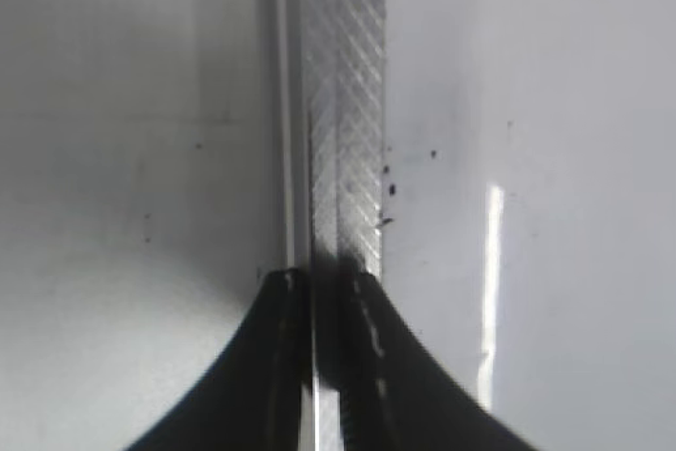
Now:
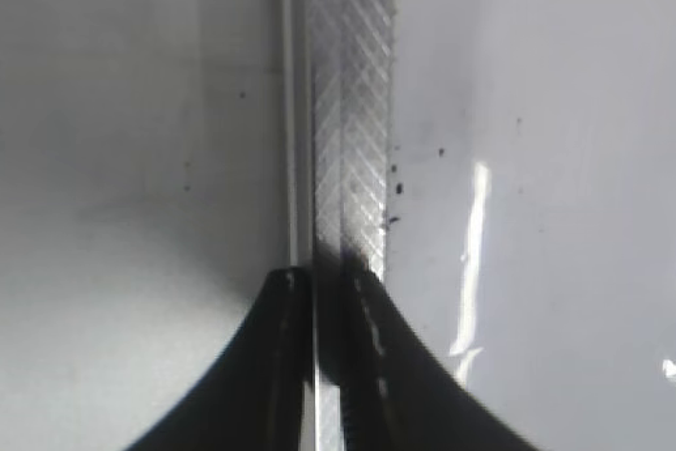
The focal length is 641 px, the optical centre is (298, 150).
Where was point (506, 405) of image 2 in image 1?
hidden
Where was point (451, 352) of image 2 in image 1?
hidden
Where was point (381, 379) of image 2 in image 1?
on the gripper
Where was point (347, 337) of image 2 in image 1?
on the gripper
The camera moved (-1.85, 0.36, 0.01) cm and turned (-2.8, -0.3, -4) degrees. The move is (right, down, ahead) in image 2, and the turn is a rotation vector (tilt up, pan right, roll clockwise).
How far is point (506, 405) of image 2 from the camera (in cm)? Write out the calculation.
Same point in image 1: hidden, so can't triangulate
Depth ~ 15.1 cm
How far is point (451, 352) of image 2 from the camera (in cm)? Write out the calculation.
Same point in image 1: hidden, so can't triangulate
Depth ~ 14.0 cm
